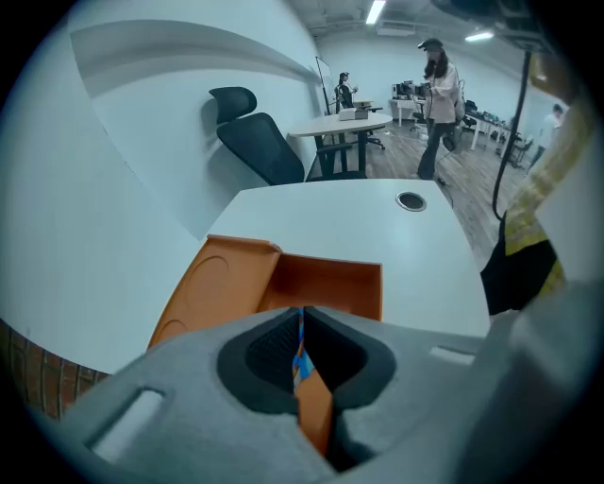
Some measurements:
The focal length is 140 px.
How much distance separates the camera from the spot at pixel (230,233)? Round it. Spell it out.

thirty-four centimetres

How far is the spot at pixel (230,233) from the spot at pixel (251,260)? Round it. Spell it out.

twenty-one centimetres

Let me know the depth of the spot at pixel (387,268). Round it. Spell it out.

nineteen centimetres

